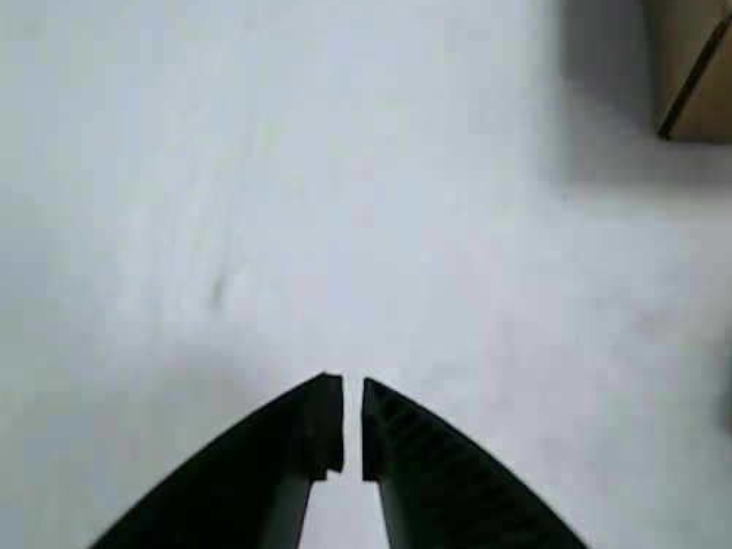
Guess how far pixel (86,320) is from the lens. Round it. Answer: In this image, the depth of pixel (86,320) is roughly 20 cm.
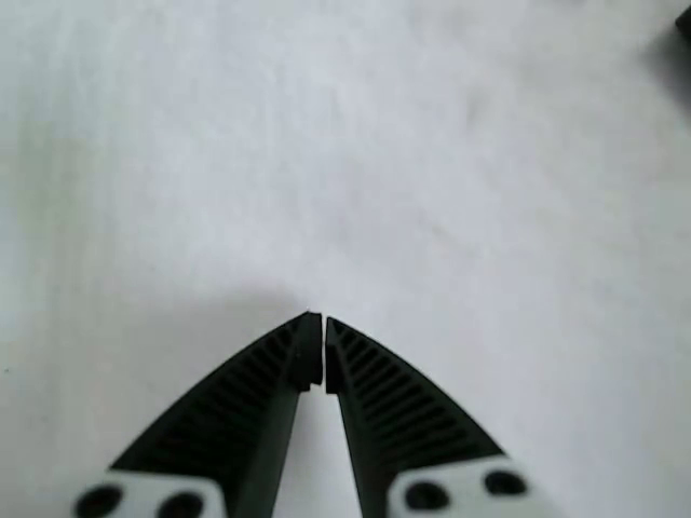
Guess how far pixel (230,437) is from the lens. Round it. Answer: In this image, the depth of pixel (230,437) is roughly 9 cm.
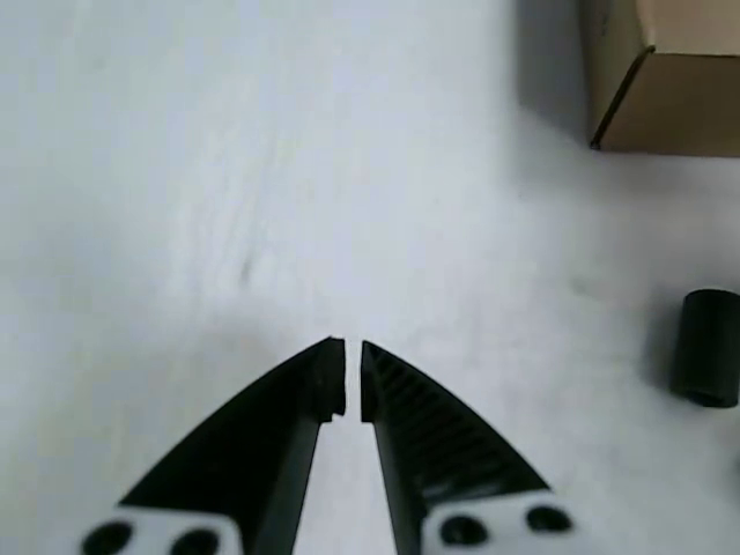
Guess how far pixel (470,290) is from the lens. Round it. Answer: In this image, the depth of pixel (470,290) is roughly 19 cm.
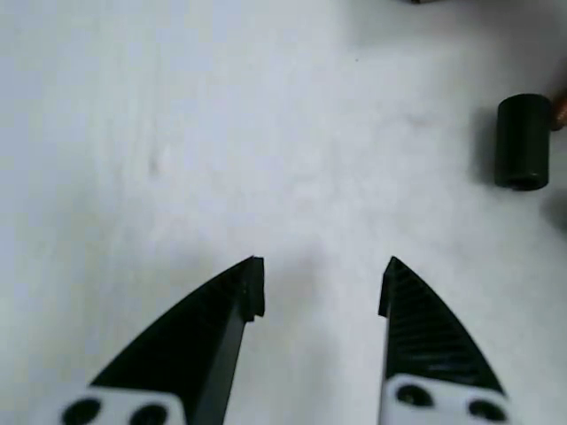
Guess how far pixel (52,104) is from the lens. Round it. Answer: In this image, the depth of pixel (52,104) is roughly 22 cm.
